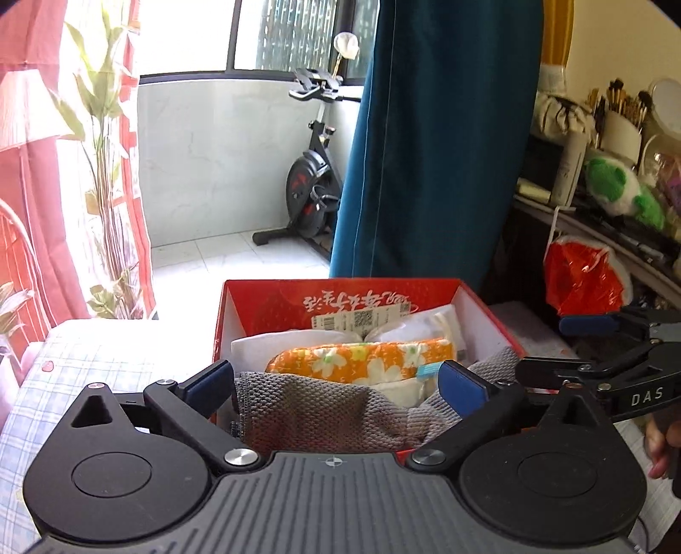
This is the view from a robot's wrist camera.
How far into the scene is the red box at (273, 298), counting from the camera in centimeters? Leave out the unit.
=> 36.7
Distance, the grey knitted cloth at (324, 409) to the red box at (273, 298) in centimeters? Leave out the unit.
=> 16.8
Depth estimate for the grey knitted cloth at (324, 409), please. Use centimeters. Leave out the unit.
=> 23.5
Need the closer of the checked bed cover at (85, 362) and pixel (464, 184) to the camera.
=> checked bed cover at (85, 362)
Distance of pixel (324, 421) from the lens in centimeters? Leave out the unit.
=> 23.1
From the viewpoint of this shot, is pixel (295, 142) under 84 centimetres away?
=> no
Say how far the checked bed cover at (85, 362) is from pixel (529, 396). Use centimeters. Leave out the unit.
=> 50.6
